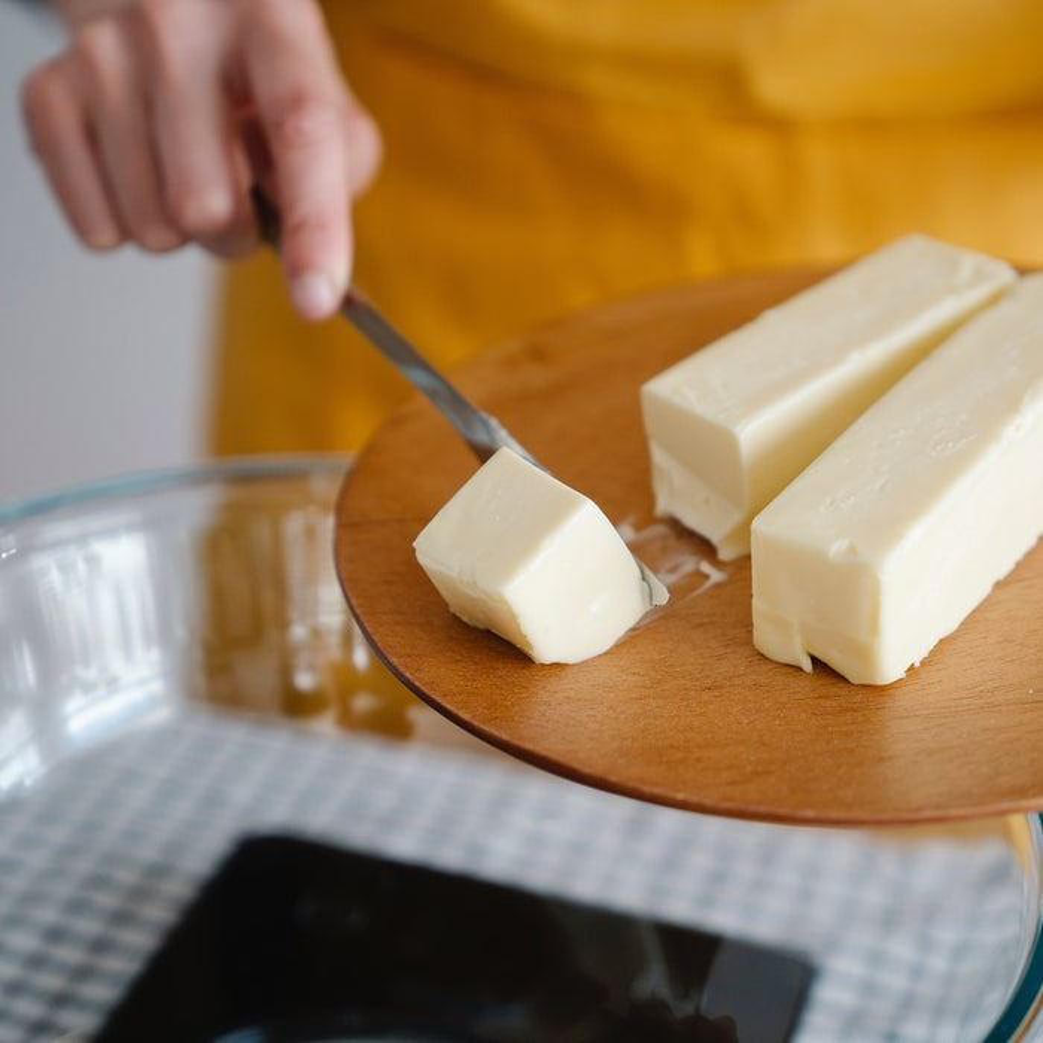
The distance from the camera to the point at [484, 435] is forty-six centimetres.
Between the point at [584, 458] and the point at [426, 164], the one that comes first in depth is the point at [584, 458].
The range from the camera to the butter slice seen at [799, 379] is forty-five centimetres.
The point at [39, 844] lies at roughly fifty centimetres from the camera.
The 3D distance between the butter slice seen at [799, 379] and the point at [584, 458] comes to six centimetres.
